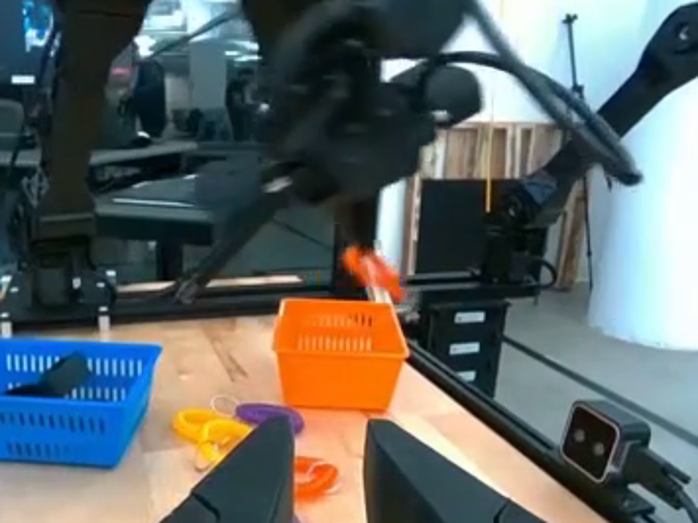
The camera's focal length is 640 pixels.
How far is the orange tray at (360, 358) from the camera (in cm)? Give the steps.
True size ≈ 10.6 cm
Edges: (275, 352), (405, 357)
Size in the image = √((405 − 275)² + (357 − 352)²) = 130 px
Distance from the camera = focal length × true size / size in the image = 640 × 10.6 / 130 = 52.2 cm
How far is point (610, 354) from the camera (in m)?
2.41
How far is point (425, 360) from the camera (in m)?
0.63
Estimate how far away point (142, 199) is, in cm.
108.8
